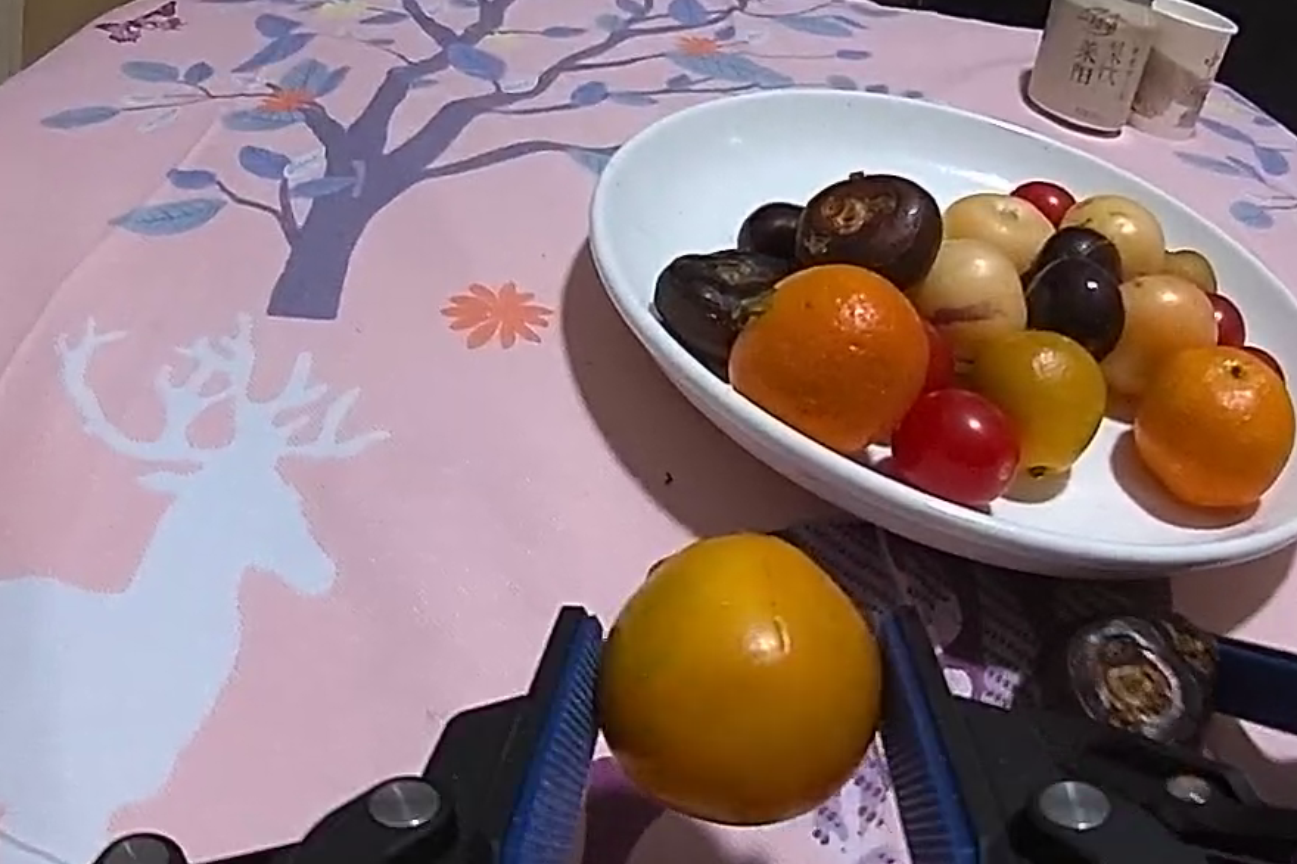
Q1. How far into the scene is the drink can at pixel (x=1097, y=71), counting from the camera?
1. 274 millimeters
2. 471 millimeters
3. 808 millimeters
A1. 2.

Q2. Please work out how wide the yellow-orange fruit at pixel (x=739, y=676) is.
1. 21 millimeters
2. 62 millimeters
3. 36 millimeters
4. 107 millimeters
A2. 3.

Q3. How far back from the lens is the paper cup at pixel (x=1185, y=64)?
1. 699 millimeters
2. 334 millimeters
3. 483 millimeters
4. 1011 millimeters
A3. 3.

